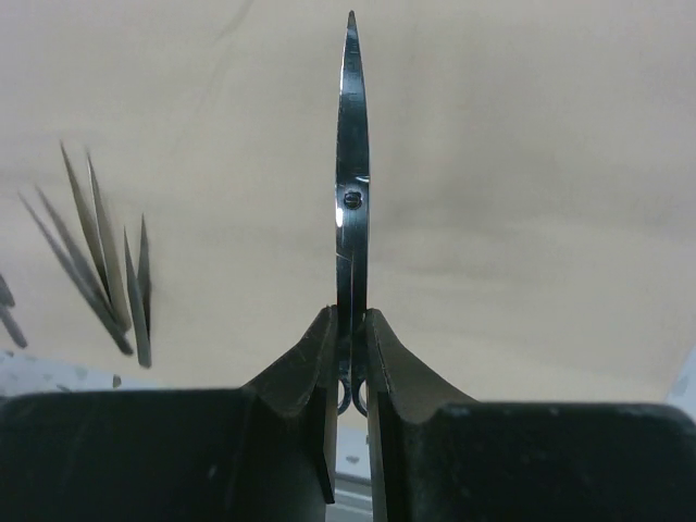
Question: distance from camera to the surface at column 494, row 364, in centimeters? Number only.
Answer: 23.8

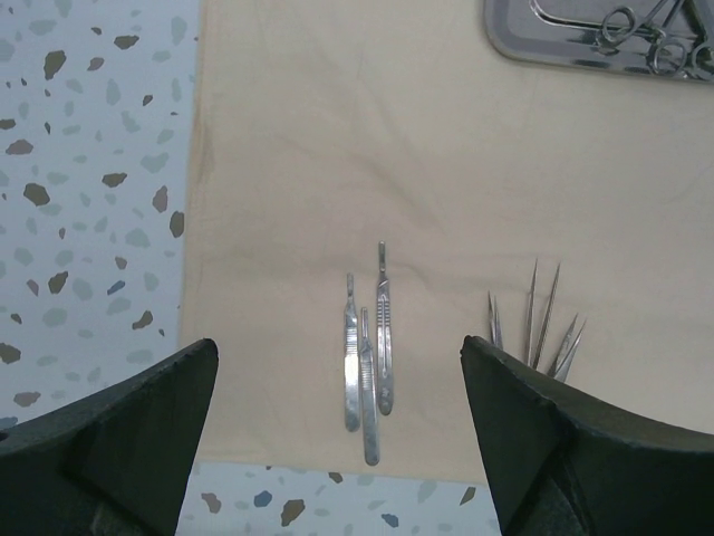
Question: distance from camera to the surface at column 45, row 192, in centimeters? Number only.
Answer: 33.7

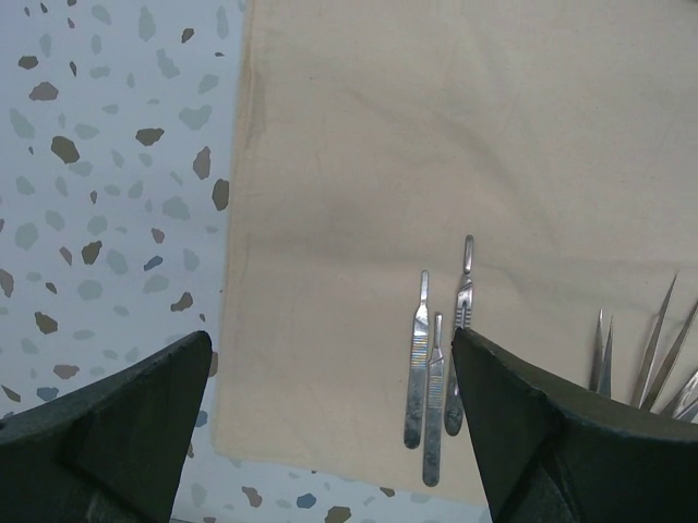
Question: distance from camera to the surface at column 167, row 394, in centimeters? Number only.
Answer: 11.1

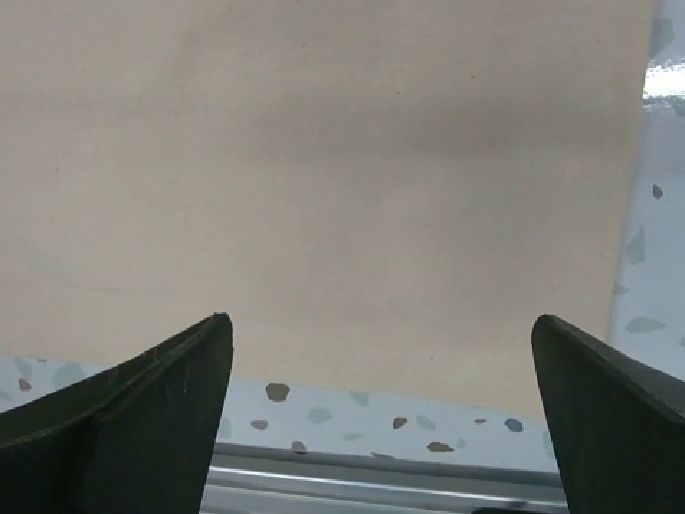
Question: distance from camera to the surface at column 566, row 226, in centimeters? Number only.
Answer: 20.1

